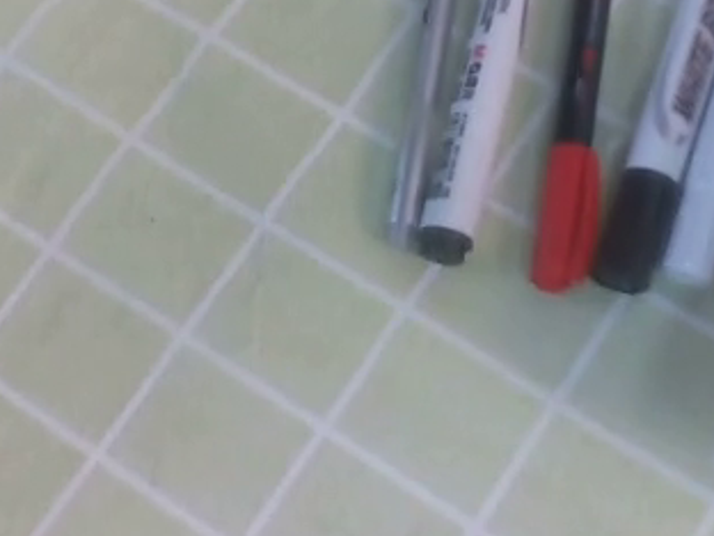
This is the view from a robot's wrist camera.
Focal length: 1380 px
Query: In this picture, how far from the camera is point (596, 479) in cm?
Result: Roughly 36.1 cm
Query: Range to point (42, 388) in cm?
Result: Roughly 38.2 cm
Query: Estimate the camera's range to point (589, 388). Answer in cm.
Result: Roughly 36.9 cm
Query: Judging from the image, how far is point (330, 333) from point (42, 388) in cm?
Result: Roughly 8.1 cm
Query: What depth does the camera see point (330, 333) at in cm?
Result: Roughly 38.0 cm
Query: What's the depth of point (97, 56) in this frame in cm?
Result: Roughly 41.2 cm
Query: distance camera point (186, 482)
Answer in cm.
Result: Roughly 37.0 cm
